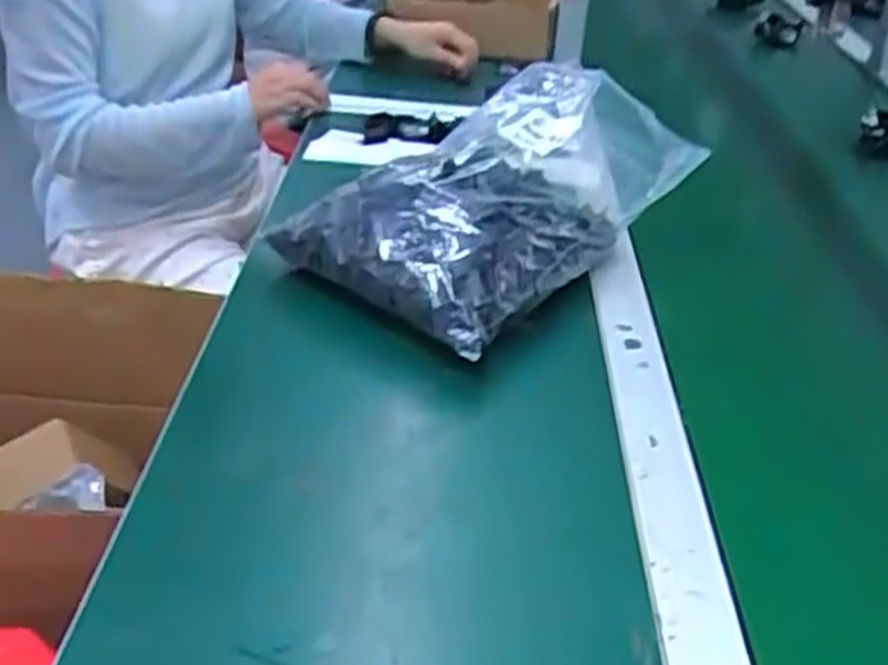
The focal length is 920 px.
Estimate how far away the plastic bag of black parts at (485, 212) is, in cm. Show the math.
Endpoints: (265, 237), (709, 153)
True size ≈ 37.8 cm
Size in the image = √((709 - 265)² + (237 - 153)²) = 452 px
Distance = focal length × true size / size in the image = 920 × 37.8 / 452 = 76.9 cm
